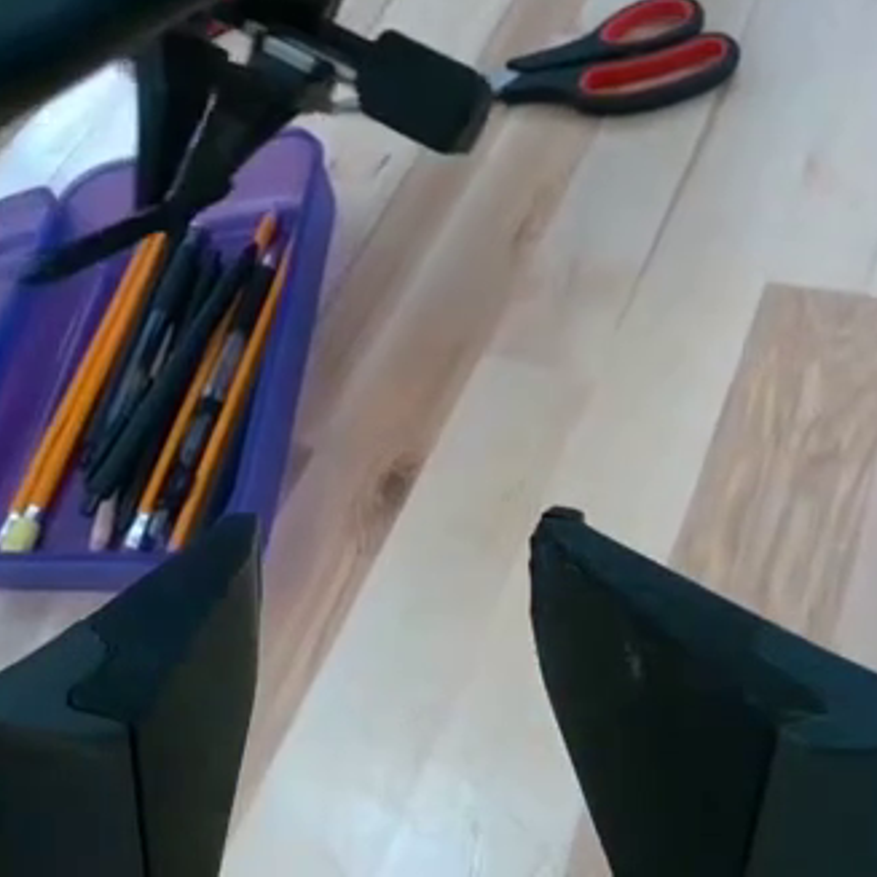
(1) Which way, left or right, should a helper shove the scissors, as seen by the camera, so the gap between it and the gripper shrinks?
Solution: Left
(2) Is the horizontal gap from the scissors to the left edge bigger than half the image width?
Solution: Yes
